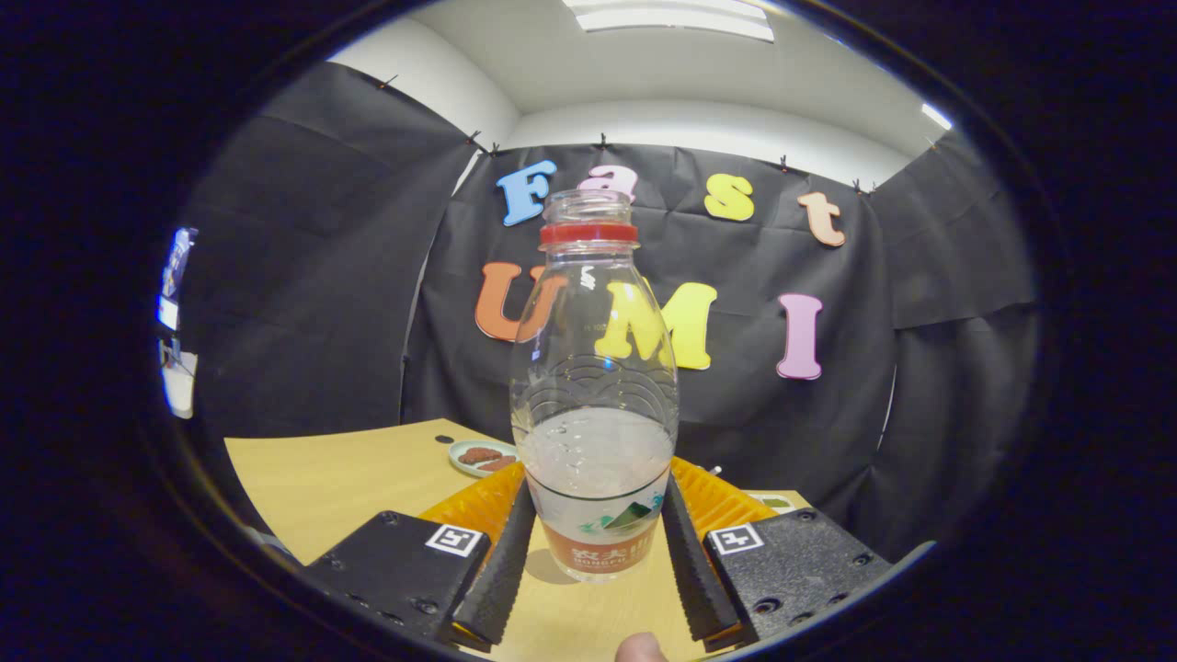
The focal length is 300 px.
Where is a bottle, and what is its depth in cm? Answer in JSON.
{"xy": [594, 375], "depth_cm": 8.9}
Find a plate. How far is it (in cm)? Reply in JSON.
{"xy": [460, 447], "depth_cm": 62.1}
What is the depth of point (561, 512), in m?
0.098
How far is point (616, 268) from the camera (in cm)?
9.5
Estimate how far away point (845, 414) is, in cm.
66.5
